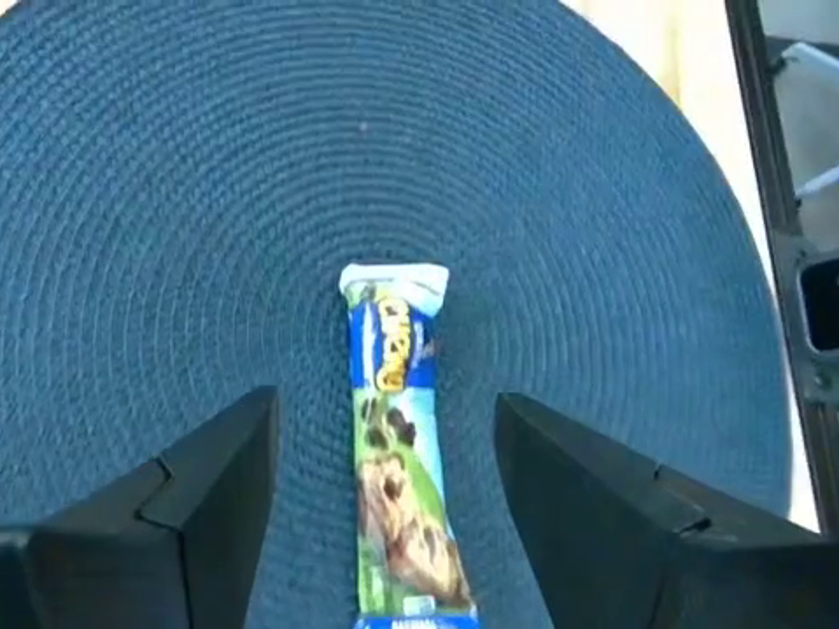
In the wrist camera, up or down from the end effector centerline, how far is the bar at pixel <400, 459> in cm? Down: 5.6 cm
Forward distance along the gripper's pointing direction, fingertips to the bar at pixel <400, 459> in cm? 7.1 cm
